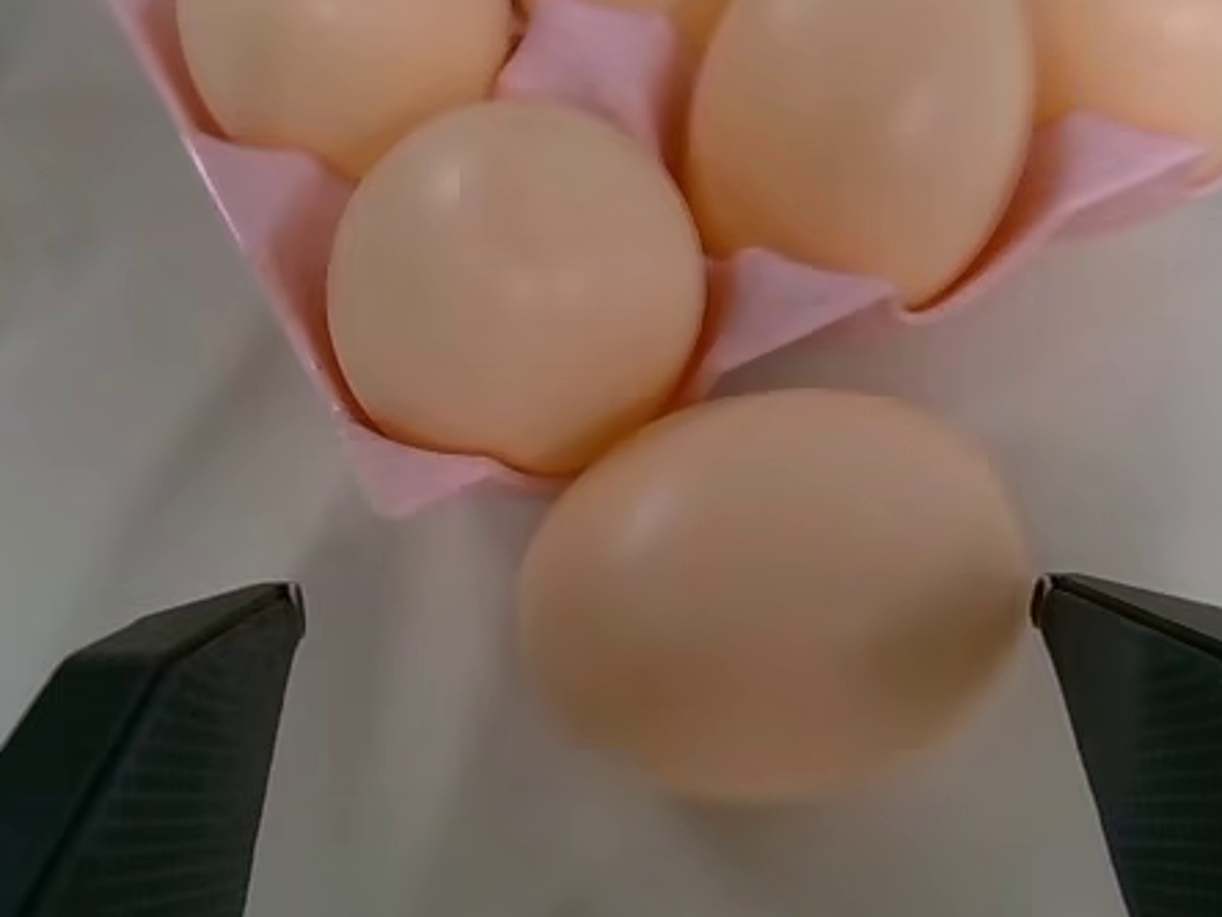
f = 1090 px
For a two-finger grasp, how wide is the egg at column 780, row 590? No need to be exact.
~2 inches

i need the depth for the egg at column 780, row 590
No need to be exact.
~4 inches

